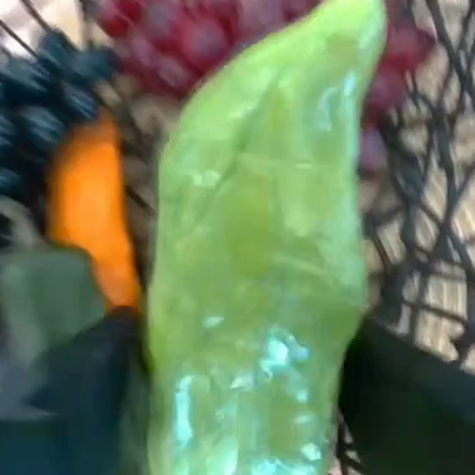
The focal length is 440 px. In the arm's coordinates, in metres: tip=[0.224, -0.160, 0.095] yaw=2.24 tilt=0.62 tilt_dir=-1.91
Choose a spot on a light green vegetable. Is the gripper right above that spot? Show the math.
Light green vegetable: pixel (255, 273)
Going straight down, the gripper lands at: (228, 323)
Error right in the image: about 0.012 m
Error up in the image: about 0.010 m
Image right, in the arm's axes = (cos(yaw), sin(yaw)) = (cos(2.24), sin(2.24)) = (-0.620, 0.784)
Image up, in the arm's axes = (-sin(yaw), cos(yaw)) = (-0.784, -0.620)
Move = error right * image right + error up * image up = 0.012 * (-0.620, 0.784) + 0.010 * (-0.784, -0.620) = (-0.015, 0.003) m
New position = tip + move = (0.224, -0.160) + (-0.015, 0.003) = (0.209, -0.157) m
Length of the move = sqrt((-0.015)^2 + 0.003^2) = 0.015 m
Lined up (within 0.02 m)? 0.015 < 0.02, so yes
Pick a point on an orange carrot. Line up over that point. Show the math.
Orange carrot: pixel (89, 205)
Going straight down, the gripper lands at: (228, 323)
Error right in the image: about -0.068 m
Error up in the image: about 0.045 m
Image right, in the arm's axes = (cos(yaw), sin(yaw)) = (cos(2.24), sin(2.24)) = (-0.620, 0.784)
Image up, in the arm's axes = (-sin(yaw), cos(yaw)) = (-0.784, -0.620)
Move = error right * image right + error up * image up = -0.068 * (-0.620, 0.784) + 0.045 * (-0.784, -0.620) = (0.007, -0.081) m
New position = tip + move = (0.224, -0.160) + (0.007, -0.081) = (0.231, -0.241) m
Length of the move = sqrt(0.007^2 + (-0.081)^2) = 0.081 m
Lined up already (within 0.02 m)? 0.081 >= 0.02, so no
